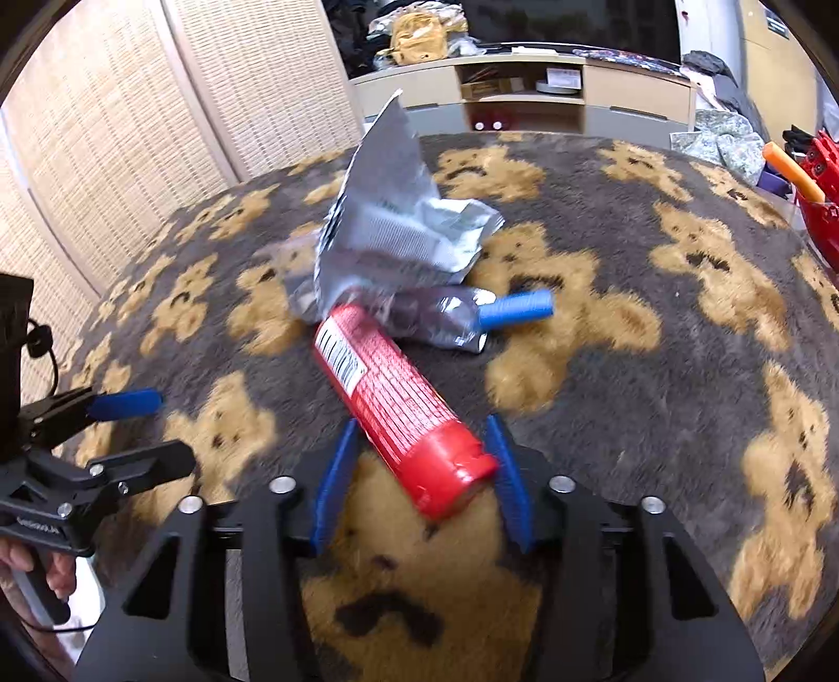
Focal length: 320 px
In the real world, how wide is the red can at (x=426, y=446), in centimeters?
2.8 cm
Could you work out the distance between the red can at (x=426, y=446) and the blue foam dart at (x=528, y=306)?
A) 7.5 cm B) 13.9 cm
A
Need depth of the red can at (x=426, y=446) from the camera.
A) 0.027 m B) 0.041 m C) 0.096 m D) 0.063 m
C
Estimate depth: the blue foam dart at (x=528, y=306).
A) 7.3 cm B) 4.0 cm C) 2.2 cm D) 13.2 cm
D
